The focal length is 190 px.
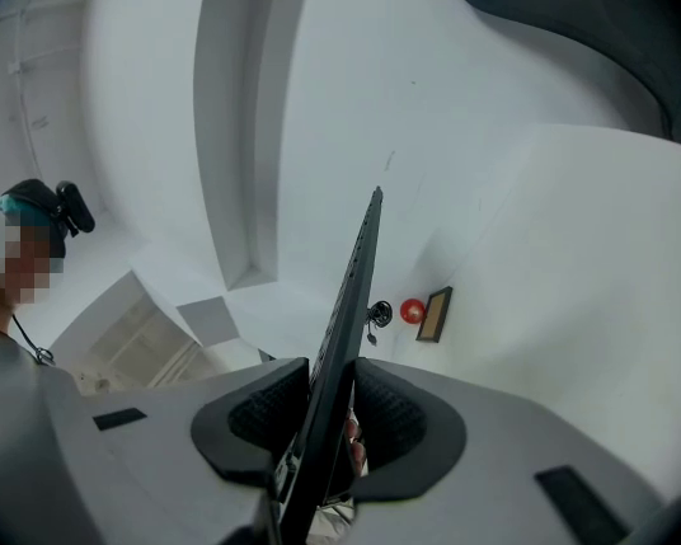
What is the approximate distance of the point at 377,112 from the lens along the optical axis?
1.160 ft

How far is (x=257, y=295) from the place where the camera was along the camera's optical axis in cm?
74.0

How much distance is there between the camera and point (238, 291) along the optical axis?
738mm

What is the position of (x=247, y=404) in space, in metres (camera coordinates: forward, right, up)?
(0.059, -0.034, -0.049)

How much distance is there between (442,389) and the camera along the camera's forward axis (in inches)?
2.71

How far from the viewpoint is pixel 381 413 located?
3.19 inches

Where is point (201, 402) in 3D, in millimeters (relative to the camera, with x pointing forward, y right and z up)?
(52, -49, -48)

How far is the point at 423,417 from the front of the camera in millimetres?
56

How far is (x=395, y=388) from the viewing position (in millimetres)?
75

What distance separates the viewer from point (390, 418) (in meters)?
0.075

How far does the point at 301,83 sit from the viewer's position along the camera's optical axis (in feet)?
1.138

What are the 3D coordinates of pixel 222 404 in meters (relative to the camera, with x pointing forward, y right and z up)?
(0.054, -0.040, -0.047)
